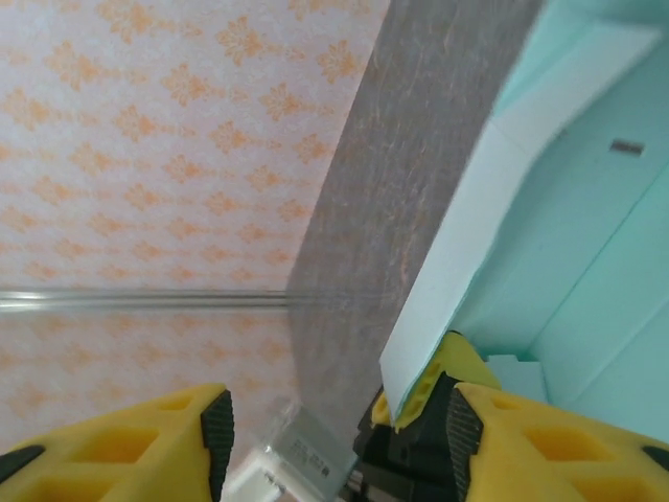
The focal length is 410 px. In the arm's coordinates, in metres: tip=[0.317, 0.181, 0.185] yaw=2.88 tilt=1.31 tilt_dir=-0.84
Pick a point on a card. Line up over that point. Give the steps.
Card: pixel (585, 241)
Where the gripper would land: right of the image
Gap right in the image ≈ -0.064 m
Gap up in the image ≈ 0.051 m
Image right, in the arm's axes = (cos(yaw), sin(yaw)) = (cos(2.88), sin(2.88)) = (-0.966, 0.259)
Image up, in the arm's axes = (-sin(yaw), cos(yaw)) = (-0.259, -0.966)
Move = gap right * image right + gap up * image up = -0.064 * (-0.966, 0.259) + 0.051 * (-0.259, -0.966) = (0.049, -0.066) m
New position = tip + move = (0.317, 0.181) + (0.049, -0.066) = (0.366, 0.115) m
Length of the move = sqrt(0.049^2 + (-0.066)^2) = 0.082 m
Lined up already (within 0.02 m)? 0.082 >= 0.02, so no
